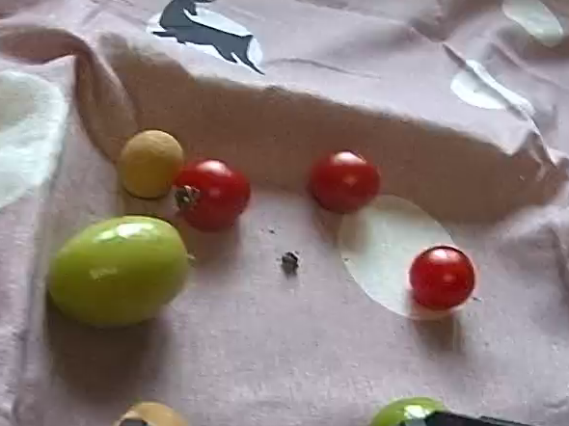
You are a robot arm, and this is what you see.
Is the red tomato at pixel (341, 180) thinner than 1 cm across? (Y/N)
N
Where is the tan round fruit at pixel (149, 159) relative to the red tomato at pixel (341, 180) in the image, left or right?
Left
